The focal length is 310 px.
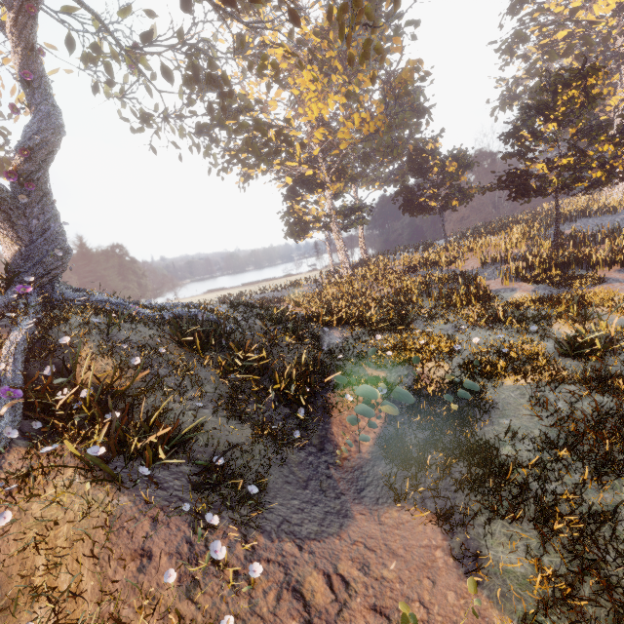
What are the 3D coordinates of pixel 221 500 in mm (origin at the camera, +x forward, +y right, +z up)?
(5910, -1708, -3574)

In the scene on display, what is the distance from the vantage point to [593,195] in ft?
169

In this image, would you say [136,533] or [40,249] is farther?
[40,249]

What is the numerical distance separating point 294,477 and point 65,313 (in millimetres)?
8307

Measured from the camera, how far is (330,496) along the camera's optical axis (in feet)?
23.3

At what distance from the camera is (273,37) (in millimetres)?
27031

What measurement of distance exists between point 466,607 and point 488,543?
1.20m

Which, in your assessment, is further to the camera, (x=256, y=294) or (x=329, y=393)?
(x=256, y=294)

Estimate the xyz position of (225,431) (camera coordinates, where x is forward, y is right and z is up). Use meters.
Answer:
(7.45, -2.06, -2.85)

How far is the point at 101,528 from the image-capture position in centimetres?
455

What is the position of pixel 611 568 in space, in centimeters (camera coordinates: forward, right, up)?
(486, 467, -400)

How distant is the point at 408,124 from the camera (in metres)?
31.8

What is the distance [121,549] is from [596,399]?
35.3ft

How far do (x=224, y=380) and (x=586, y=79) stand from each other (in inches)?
1022

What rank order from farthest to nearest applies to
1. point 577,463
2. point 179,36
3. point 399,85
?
point 399,85
point 179,36
point 577,463

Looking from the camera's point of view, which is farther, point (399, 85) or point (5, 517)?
point (399, 85)

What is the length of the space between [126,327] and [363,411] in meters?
7.93

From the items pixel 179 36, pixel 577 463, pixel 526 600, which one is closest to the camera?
pixel 526 600

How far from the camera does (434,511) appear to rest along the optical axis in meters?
6.45

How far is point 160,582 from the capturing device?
14.4ft

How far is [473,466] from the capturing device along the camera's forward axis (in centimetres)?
712

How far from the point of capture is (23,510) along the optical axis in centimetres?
457

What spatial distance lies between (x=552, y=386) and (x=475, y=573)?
6.00 m
